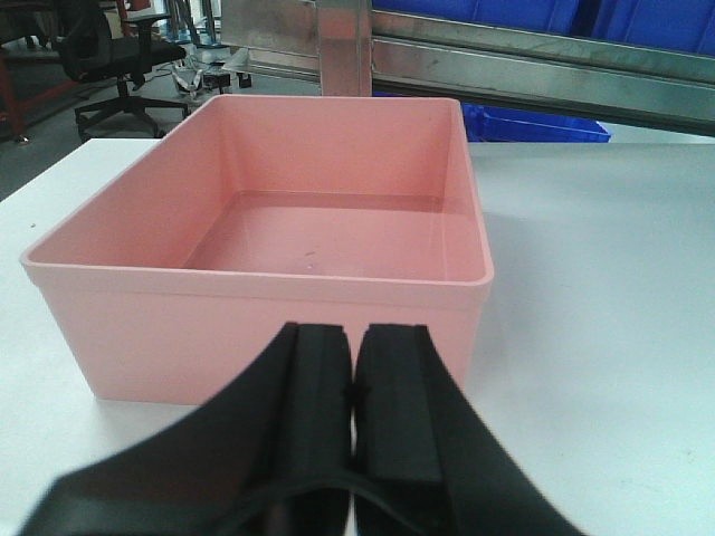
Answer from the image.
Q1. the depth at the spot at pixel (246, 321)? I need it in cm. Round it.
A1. Roughly 28 cm.

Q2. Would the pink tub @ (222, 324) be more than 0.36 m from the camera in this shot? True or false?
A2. false

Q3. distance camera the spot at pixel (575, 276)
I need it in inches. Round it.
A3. 17 in from the camera.

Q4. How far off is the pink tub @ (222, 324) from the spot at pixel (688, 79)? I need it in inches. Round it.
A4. Roughly 28 in in a straight line.

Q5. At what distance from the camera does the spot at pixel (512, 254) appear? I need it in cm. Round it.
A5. Depth: 46 cm.

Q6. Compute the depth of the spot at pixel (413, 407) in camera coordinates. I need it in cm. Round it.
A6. Maybe 8 cm.

